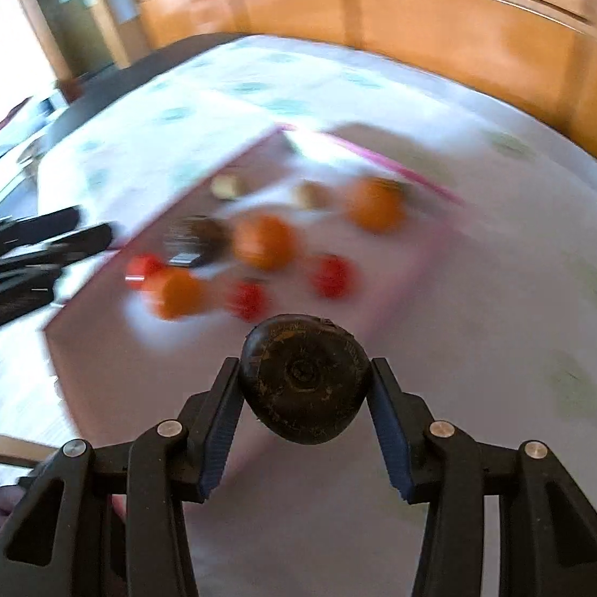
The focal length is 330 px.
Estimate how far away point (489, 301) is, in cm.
20.9
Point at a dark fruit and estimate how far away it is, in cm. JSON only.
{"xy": [304, 377], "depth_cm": 10.2}
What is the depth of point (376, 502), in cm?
15.4
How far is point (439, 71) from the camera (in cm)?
40.0
